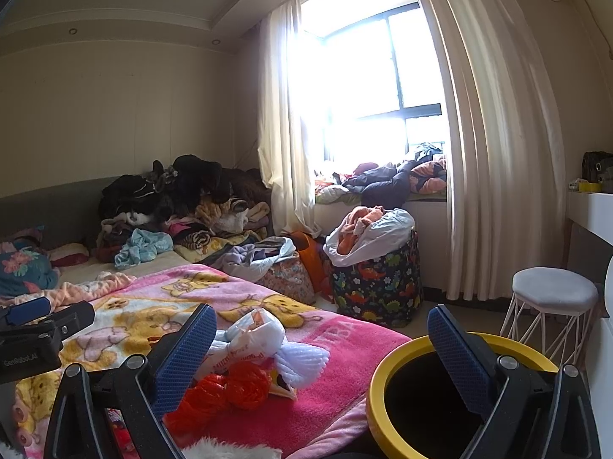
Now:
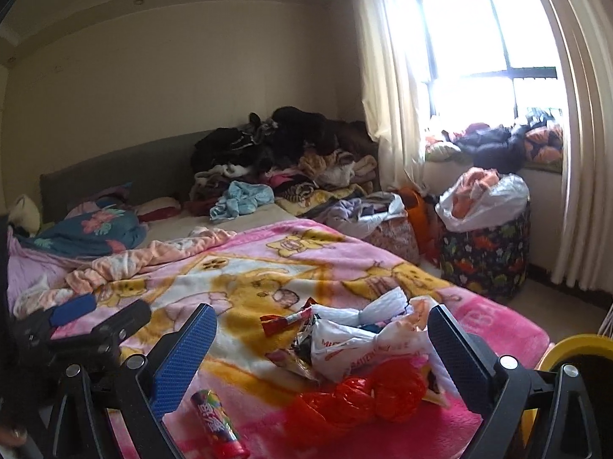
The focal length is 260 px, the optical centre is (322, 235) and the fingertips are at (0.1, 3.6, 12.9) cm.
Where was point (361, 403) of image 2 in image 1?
[215, 391]
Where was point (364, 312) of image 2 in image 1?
[228, 331]
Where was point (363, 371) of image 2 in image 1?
[222, 373]
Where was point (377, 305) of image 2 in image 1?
[237, 325]
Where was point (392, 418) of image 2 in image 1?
[240, 403]
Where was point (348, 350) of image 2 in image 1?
[209, 356]
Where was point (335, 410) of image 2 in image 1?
[197, 399]
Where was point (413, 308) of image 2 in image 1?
[253, 319]
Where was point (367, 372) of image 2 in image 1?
[223, 371]
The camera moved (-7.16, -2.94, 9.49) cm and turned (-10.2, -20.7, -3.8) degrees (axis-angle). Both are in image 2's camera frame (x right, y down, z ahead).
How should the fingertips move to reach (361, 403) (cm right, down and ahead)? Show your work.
In image 1: (215, 391)
Lens distortion: large, but it mostly cancels out here
Without the rotation = (215, 391) rotated by (10.2, 20.7, 3.8) degrees = (312, 321)
Shift in y = 321 - 403 = -82 px
Pixels from centre = 321 - 235 = 86 px
Depth = (focal length · move down - pixels from centre · move ahead) / shift = (260 · (-2.94) - 86 · 9.49) / (-82) = (-764.4 - 816.14) / (-82) = -1580.54 / (-82) = 19.3 cm
Right of the camera ≈ 3.5 cm
Down from the camera ≈ 14.9 cm
From the fingertips = (right, down, depth) - fingertips = (3.5, 14.9, 19.3) - (0.1, 3.6, 12.9) = (3.4, 11.3, 6.4) cm
Would the fingertips close on that exact spot? no
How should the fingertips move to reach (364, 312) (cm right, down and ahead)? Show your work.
In image 1: (228, 331)
Lens distortion: too large to triangulate
Estimated depth ≈ 36.0 cm
Right of the camera ≈ 5.9 cm
Down from the camera ≈ 11.1 cm
From the fingertips = (right, down, depth) - fingertips = (5.9, 11.1, 36.0) - (0.1, 3.6, 12.9) = (5.8, 7.5, 23.1) cm
Would the fingertips close on that exact spot? no
